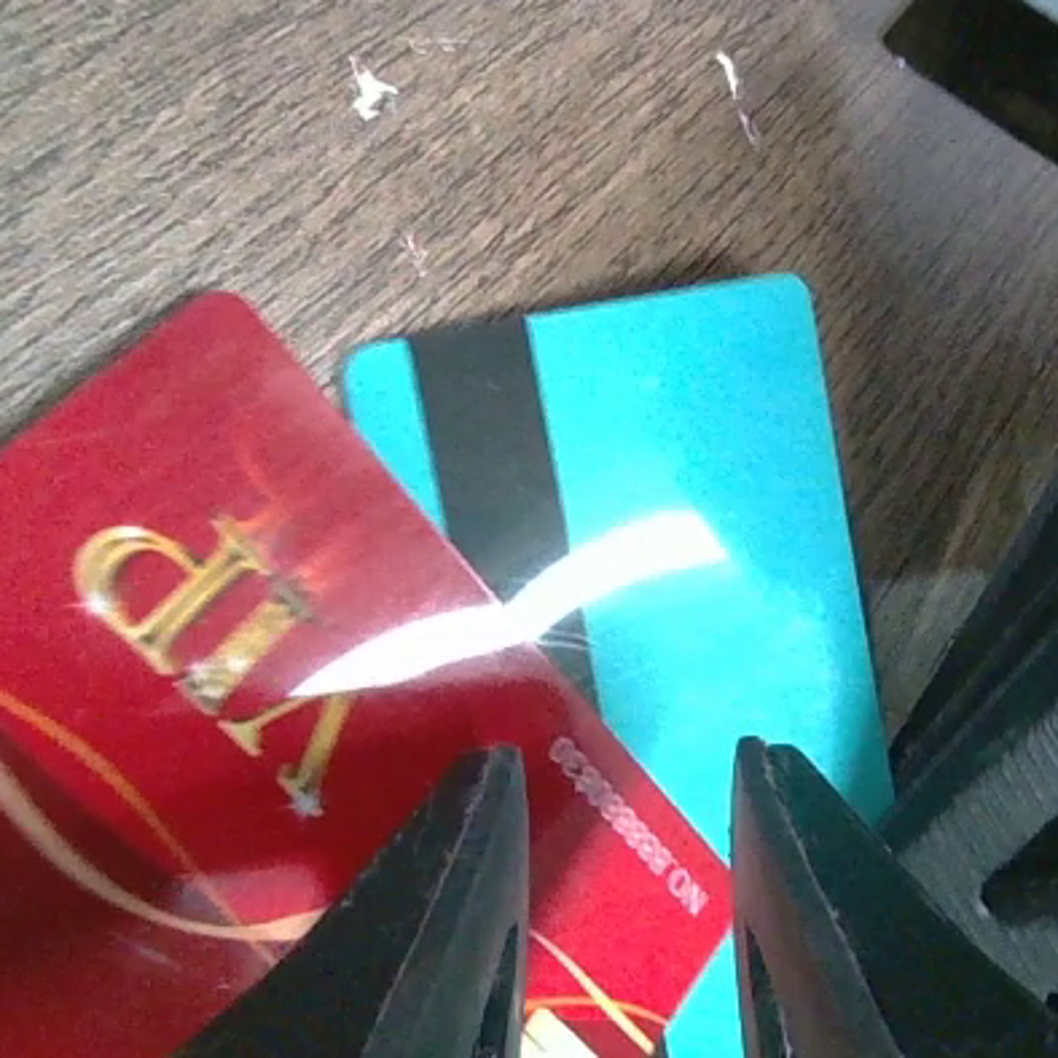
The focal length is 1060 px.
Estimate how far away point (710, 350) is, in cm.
11.5
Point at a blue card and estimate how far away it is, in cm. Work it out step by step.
Position in the image: (645, 439)
Endpoints: (571, 309), (652, 775)
Apparent span = √((652 - 571)² + (775 - 309)²) = 473 px
Physical span ≈ 4.9 cm
Depth = focal length × physical span / apparent span = 1060 × 4.9 / 473 = 11.0 cm
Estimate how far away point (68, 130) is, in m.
0.081
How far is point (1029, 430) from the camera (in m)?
0.165
